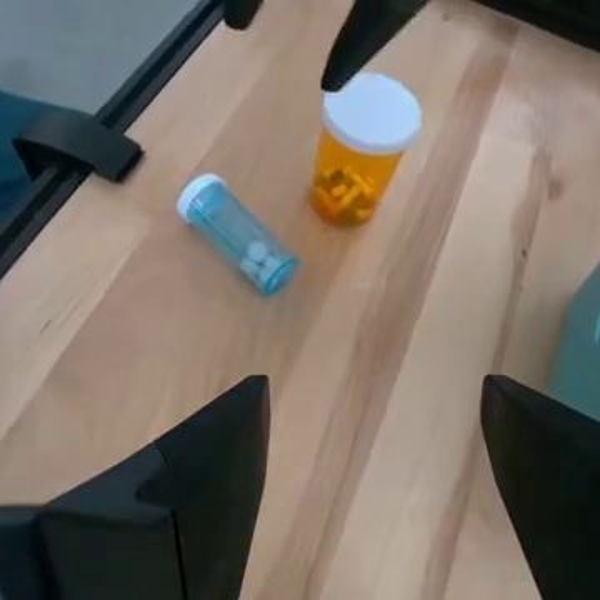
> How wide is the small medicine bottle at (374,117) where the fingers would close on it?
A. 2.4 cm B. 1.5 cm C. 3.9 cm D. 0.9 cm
C
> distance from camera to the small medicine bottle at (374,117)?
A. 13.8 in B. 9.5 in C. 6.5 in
B
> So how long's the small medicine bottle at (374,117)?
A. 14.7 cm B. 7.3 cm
B
